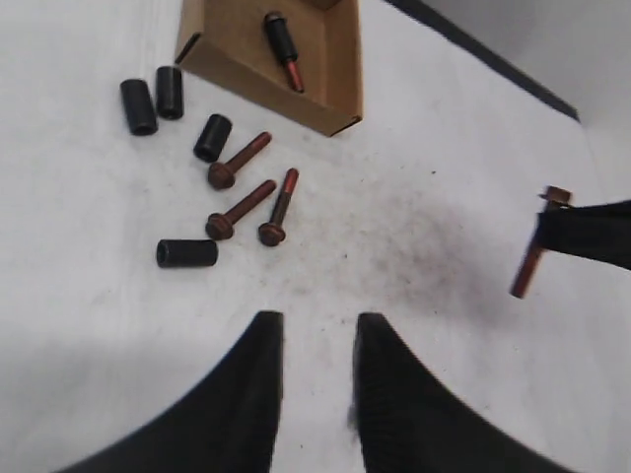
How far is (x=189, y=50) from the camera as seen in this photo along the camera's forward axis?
34.2 cm

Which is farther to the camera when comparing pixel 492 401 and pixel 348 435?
pixel 492 401

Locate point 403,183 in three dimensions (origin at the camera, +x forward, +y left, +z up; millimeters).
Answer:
(488, -87, 32)

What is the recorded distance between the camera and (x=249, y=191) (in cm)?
36.1

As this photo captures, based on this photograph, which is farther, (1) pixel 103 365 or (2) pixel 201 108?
(2) pixel 201 108

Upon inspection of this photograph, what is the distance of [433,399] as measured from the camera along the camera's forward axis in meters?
0.079

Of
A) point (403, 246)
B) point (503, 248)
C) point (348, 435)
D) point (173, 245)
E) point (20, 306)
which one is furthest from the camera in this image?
point (503, 248)

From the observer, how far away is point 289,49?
0.418 m

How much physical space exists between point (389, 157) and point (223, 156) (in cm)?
19.3

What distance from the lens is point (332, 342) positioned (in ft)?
1.195

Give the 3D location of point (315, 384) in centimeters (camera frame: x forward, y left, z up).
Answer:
(34.2, 0.1, -11.9)

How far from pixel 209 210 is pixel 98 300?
9.4cm

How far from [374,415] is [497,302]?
1.544 ft

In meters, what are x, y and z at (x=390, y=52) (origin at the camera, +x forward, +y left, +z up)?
(0.556, -0.085, 0.185)

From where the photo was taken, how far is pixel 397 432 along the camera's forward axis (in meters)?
0.072

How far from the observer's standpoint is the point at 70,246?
27.0 cm

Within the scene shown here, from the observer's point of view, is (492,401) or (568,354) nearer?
(492,401)

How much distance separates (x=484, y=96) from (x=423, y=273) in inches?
13.13

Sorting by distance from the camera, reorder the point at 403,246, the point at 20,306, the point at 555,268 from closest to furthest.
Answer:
the point at 20,306, the point at 403,246, the point at 555,268

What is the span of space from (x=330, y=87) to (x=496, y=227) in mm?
268

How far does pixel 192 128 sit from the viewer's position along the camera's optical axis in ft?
1.140

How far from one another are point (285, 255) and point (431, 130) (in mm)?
277

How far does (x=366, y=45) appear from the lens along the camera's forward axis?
0.528 metres
